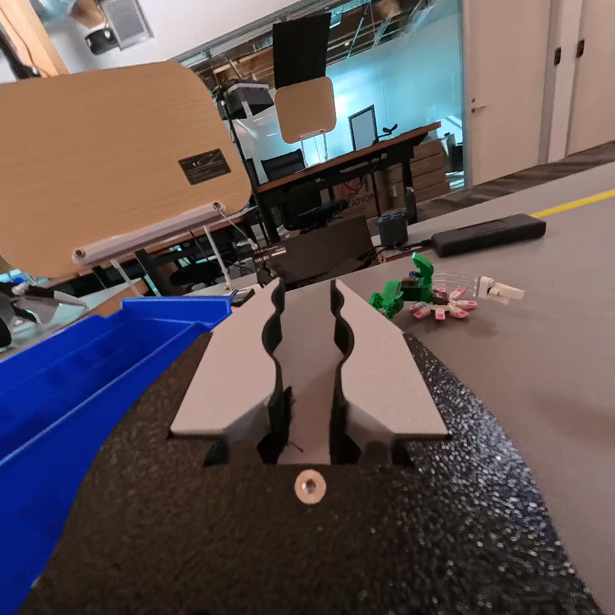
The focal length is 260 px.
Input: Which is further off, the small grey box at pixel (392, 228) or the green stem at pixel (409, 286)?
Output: Farther: the small grey box
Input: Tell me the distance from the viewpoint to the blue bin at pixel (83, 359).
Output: It's roughly 28.3cm from the lens.
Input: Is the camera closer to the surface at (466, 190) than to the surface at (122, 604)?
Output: no
